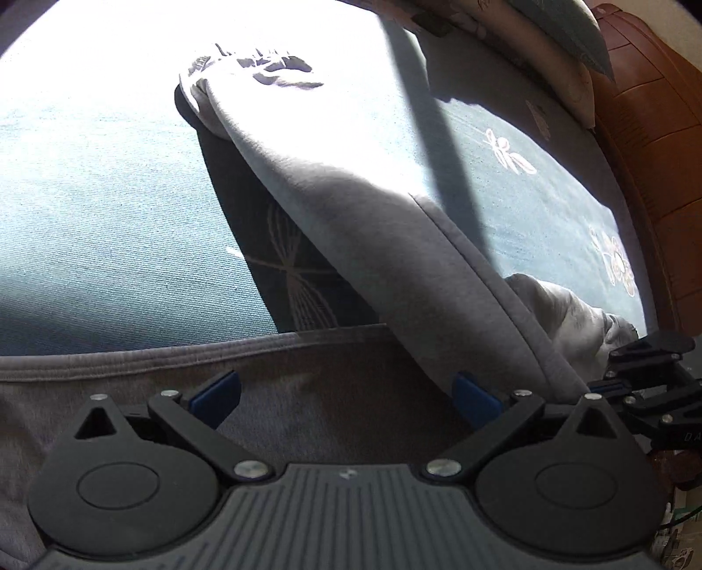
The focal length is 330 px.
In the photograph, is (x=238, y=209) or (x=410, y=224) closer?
(x=410, y=224)

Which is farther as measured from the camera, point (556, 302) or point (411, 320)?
point (556, 302)

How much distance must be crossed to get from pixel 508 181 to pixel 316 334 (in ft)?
1.127

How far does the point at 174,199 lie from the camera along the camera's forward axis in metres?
0.191

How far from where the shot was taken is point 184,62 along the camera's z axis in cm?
22.7

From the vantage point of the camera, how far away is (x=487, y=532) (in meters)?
0.041

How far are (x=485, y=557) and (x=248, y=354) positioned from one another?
167mm

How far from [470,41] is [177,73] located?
0.726 meters

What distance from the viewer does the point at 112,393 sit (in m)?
0.143

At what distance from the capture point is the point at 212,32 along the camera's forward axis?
0.253 meters

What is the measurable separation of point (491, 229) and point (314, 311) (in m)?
0.228

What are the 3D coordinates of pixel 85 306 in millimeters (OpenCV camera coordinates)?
(-155, 7, 148)

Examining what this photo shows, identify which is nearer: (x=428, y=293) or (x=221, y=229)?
(x=428, y=293)

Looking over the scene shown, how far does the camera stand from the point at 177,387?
16.0 centimetres

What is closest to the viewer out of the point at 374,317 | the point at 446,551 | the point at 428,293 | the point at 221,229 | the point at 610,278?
the point at 446,551

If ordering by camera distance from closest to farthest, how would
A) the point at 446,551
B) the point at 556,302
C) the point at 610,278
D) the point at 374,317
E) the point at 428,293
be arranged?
the point at 446,551
the point at 428,293
the point at 374,317
the point at 556,302
the point at 610,278

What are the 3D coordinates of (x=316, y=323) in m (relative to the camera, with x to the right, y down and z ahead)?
(-0.019, 0.018, 0.208)

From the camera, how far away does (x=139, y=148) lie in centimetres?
18.9

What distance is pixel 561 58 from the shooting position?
60.4 centimetres

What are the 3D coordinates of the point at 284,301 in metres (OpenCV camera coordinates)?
(-0.039, 0.004, 0.204)

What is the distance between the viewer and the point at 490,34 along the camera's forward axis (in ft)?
2.015

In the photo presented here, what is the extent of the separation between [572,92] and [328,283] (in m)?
1.044

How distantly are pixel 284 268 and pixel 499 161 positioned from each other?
1.142ft
